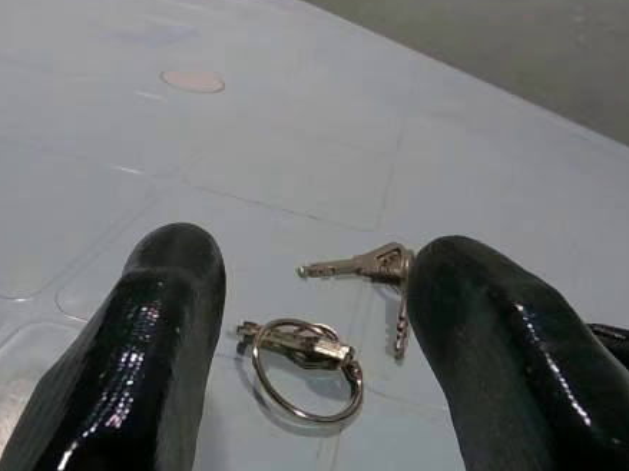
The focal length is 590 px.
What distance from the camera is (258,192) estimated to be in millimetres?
299

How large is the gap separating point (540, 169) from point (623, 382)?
410 millimetres

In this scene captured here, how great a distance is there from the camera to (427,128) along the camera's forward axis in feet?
1.538

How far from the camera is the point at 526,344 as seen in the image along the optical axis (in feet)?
0.234

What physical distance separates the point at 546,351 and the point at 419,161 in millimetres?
338

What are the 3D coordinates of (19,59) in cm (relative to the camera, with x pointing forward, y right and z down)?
(38.7, -20.7, -12.4)

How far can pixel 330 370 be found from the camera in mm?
197

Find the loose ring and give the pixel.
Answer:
(304, 361)

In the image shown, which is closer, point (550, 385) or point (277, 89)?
point (550, 385)

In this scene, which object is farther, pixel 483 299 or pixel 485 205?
pixel 485 205

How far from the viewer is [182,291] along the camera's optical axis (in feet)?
0.241

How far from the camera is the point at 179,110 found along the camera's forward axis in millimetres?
372

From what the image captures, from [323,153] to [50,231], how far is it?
187mm

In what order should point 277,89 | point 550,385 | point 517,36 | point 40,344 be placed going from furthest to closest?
point 517,36 > point 277,89 > point 40,344 > point 550,385

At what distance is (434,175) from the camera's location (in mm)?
381

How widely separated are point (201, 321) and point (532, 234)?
295 mm

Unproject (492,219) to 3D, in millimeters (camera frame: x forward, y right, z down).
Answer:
(341, 102, -10)

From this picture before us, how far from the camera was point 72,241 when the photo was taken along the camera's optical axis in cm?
22.4
